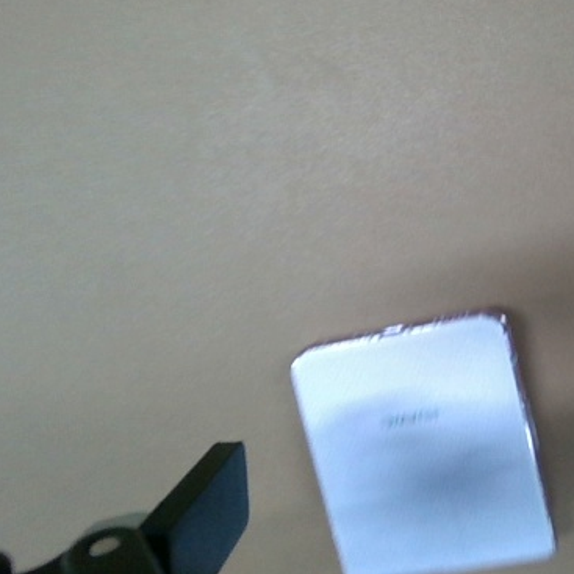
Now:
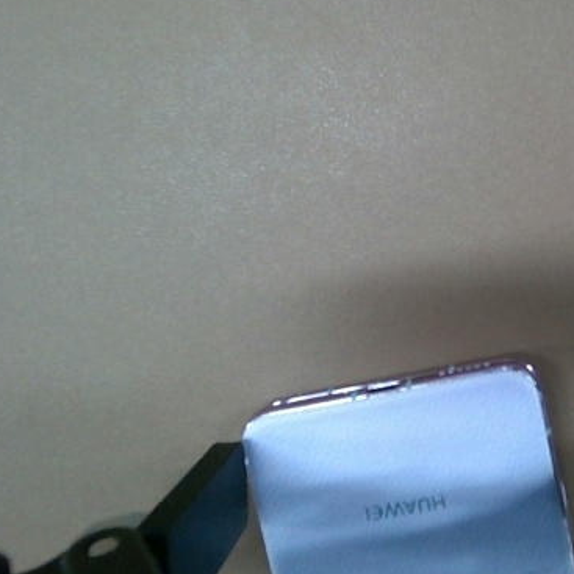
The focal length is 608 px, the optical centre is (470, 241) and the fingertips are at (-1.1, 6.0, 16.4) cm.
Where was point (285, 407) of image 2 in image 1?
[320, 349]
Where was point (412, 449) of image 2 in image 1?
[413, 376]
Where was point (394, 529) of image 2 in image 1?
[405, 437]
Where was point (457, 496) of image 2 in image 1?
[446, 410]
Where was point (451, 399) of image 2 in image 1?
[440, 340]
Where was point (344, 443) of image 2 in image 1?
[364, 372]
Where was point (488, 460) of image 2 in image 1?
[468, 384]
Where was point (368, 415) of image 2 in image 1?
[379, 352]
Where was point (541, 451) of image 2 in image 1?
[508, 377]
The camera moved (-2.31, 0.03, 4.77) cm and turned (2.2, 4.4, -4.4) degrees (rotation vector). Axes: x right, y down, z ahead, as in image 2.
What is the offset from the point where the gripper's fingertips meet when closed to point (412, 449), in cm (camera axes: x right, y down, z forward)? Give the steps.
In image 1: (413, 376)
Lens distortion: small
Without the rotation = (413, 376) rotated by (-2.2, -4.4, 4.4) degrees = (353, 396)
Shift in x = 353 - 412 = -59 px
Pixels from centre = 353 - 470 = -117 px
Depth = (focal length · move right - pixels from centre · move ahead) / shift = (608 · (-2.31) - (-117) · 4.77) / (-59) = (-1404.48 - (-558.09)) / (-59) = -846.39 / (-59) = 14.3 cm
Right of the camera = (x - centre x) · depth / focal length = (412 - 470) · 14.3 / 608 = -1.4 cm
Down from the camera = (y - centre y) · depth / focal length = (449 - 241) · 14.3 / 608 = 4.9 cm
Offset = (right, down, depth) - fingertips = (-1.4, 4.9, 14.3) - (-1.1, 6.0, 16.4) = (-0.3, -1.1, -2.1) cm
Between the fingers? maybe
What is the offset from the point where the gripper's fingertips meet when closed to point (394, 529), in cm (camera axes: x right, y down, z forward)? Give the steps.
In image 1: (405, 437)
Lens distortion: small
Without the rotation = (405, 437) rotated by (-2.2, -4.4, 4.4) degrees = (340, 458)
Shift in y = 458 - 529 = -71 px
Pixels from centre = 458 - 241 = 217 px
Depth = (focal length · move down - pixels from centre · move ahead) / shift = (608 · 0.03 - 217 · 4.77) / (-71) = (18.24 - 1035.09) / (-71) = -1016.85 / (-71) = 14.3 cm
Right of the camera = (x - centre x) · depth / focal length = (394 - 470) · 14.3 / 608 = -1.8 cm
Down from the camera = (y - centre y) · depth / focal length = (529 - 241) · 14.3 / 608 = 6.8 cm
Offset = (right, down, depth) - fingertips = (-1.8, 6.8, 14.3) - (-1.1, 6.0, 16.4) = (-0.7, 0.8, -2.1) cm
Between the fingers? yes
